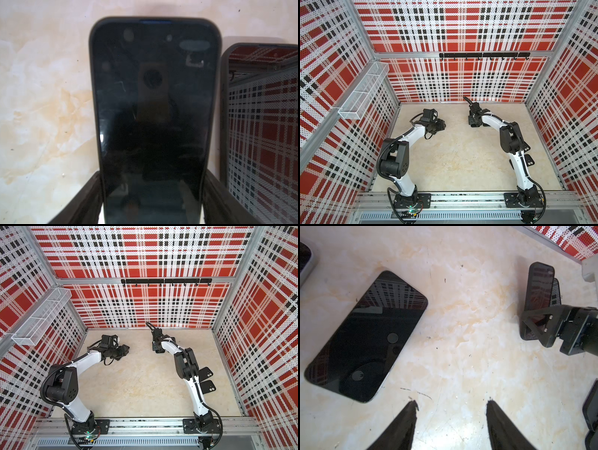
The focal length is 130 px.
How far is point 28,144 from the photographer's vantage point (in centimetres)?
11.4

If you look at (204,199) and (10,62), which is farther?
(10,62)

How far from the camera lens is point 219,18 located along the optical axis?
11.7 cm

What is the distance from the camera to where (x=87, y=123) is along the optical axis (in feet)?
0.375

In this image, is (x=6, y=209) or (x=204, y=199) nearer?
(x=204, y=199)

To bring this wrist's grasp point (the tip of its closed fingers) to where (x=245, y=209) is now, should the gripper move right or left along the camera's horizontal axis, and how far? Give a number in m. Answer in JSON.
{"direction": "right", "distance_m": 0.044}

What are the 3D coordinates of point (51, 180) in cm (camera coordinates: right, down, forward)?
(-8.5, 5.6, 11.3)

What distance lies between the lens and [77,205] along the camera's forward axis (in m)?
0.065

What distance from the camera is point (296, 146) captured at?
103mm

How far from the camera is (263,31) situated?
0.116 metres

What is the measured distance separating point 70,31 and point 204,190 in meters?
0.168

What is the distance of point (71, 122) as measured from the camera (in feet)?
0.375

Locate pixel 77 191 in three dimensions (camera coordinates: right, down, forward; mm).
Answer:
(-63, 65, 113)

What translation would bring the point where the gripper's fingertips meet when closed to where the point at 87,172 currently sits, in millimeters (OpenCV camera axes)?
(-57, 1, 18)

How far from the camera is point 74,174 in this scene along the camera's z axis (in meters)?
0.113

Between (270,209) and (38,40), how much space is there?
0.830ft

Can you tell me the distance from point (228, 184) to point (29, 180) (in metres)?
0.172

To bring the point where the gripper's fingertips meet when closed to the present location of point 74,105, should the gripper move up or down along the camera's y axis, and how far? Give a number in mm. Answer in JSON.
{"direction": "up", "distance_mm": 54}

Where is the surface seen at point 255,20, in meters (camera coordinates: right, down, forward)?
(0.104, -0.083, 0.117)

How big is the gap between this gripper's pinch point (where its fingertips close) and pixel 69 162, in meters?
0.074

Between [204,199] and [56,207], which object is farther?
[56,207]

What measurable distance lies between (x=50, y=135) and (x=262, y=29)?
21.9cm

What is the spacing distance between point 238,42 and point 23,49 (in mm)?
201

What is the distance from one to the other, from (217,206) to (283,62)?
123 millimetres

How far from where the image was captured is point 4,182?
0.113 m
